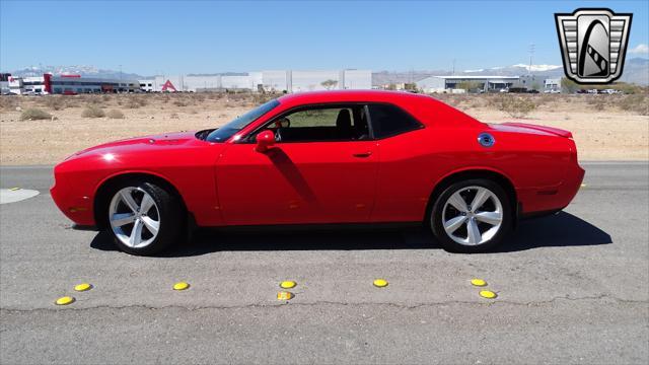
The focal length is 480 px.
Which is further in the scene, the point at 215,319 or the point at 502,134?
the point at 502,134

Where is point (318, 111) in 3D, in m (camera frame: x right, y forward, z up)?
(-0.05, 4.64, 0.69)

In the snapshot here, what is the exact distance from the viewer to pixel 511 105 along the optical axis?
34.9 m

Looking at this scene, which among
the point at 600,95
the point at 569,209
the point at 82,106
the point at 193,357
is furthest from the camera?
the point at 600,95

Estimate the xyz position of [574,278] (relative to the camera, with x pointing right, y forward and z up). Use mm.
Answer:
(2106, 4039, -807)

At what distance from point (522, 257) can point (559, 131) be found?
1.45m

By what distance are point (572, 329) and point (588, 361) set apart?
1.29ft

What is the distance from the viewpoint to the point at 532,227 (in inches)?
217

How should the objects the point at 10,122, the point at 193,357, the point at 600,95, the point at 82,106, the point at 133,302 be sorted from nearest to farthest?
the point at 193,357 < the point at 133,302 < the point at 10,122 < the point at 82,106 < the point at 600,95

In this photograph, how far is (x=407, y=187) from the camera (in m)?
4.41

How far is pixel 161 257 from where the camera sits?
14.9 ft

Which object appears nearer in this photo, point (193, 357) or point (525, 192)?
point (193, 357)

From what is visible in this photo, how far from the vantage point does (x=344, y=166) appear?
14.2 feet

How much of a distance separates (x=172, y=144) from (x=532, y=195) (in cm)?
346

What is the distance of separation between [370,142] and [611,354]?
2.45m

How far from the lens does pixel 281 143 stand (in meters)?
4.38

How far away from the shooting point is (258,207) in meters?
4.40

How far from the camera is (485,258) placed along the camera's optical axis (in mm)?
4504

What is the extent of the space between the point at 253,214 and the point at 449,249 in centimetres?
190

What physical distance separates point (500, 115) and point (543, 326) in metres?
32.7

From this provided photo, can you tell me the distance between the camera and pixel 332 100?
4570 mm

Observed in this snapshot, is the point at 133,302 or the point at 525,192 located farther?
the point at 525,192

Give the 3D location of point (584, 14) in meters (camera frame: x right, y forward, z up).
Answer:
(5.82, 10.73, 3.76)
